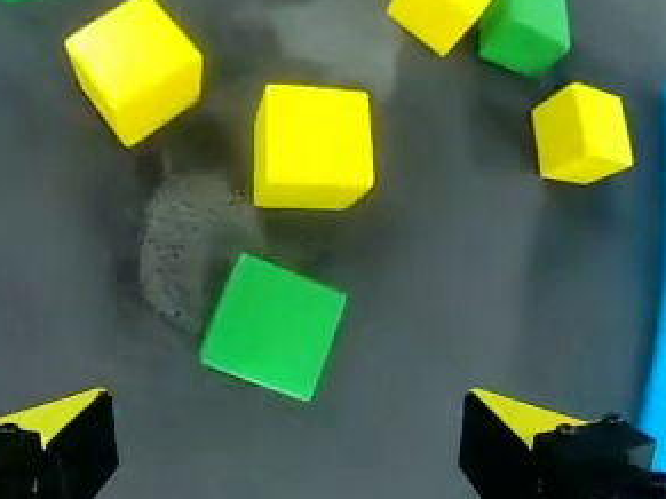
Suppose the image is mirrored top-to-bottom; is the green cube @ (273,326) then positioned higher in it than the small yellow cube @ (314,131)?
Yes.
Cropping slivers off the image's upper edge, which object is lost sooner, the small yellow cube @ (314,131) or the green cube @ (273,326)?
The small yellow cube.
